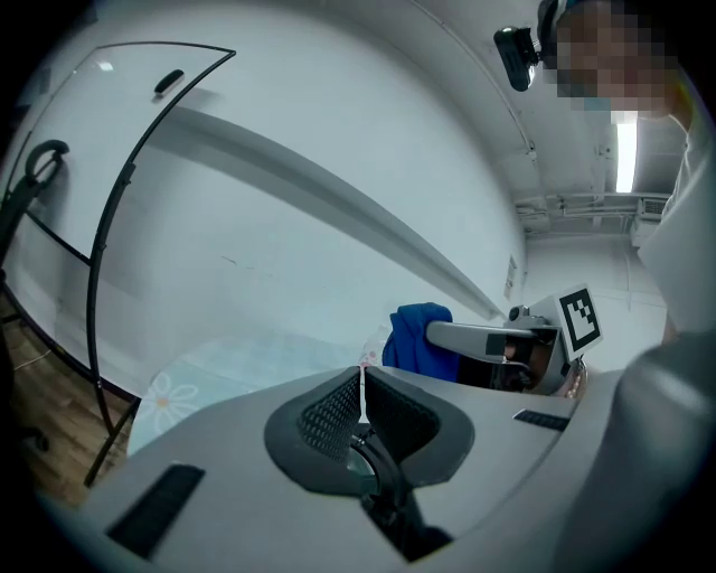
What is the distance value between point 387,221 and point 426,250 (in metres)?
0.344

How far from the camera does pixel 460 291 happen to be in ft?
4.637

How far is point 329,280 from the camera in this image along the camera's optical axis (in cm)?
84.1

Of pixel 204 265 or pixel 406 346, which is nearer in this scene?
pixel 406 346

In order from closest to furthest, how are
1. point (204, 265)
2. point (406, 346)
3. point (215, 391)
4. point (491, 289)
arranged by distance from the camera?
point (406, 346) → point (215, 391) → point (204, 265) → point (491, 289)

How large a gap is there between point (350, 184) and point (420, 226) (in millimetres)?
448

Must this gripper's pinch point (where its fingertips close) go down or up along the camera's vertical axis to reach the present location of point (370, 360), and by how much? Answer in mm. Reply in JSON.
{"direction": "down", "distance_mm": 176}

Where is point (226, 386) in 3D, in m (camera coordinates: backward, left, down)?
(-0.286, 0.292, 0.224)

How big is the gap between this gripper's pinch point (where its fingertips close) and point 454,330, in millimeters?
92

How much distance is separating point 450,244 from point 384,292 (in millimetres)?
558

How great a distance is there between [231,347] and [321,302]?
1.525ft

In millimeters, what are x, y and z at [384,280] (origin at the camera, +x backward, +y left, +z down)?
(-996, -155, -33)

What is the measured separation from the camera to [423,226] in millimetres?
895

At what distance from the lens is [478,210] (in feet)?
3.981

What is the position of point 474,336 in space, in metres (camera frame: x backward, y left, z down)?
(-0.134, -0.107, 0.046)

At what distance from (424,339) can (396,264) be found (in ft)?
2.945

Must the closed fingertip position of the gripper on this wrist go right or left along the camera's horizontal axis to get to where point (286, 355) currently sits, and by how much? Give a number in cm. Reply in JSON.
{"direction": "left", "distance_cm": 26.6}

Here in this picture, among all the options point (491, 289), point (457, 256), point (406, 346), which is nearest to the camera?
point (406, 346)

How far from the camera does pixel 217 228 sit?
0.570 metres

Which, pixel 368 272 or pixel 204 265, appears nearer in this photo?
pixel 204 265

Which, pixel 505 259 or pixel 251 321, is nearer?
pixel 251 321

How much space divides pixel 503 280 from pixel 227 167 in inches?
102.51

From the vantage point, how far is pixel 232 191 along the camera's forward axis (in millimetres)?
570

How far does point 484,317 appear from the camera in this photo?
1807mm

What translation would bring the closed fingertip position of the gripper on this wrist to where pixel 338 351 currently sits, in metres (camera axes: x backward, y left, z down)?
(-0.684, 0.105, 0.271)

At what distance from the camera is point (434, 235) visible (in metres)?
0.949

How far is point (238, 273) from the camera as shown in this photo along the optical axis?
64.1cm
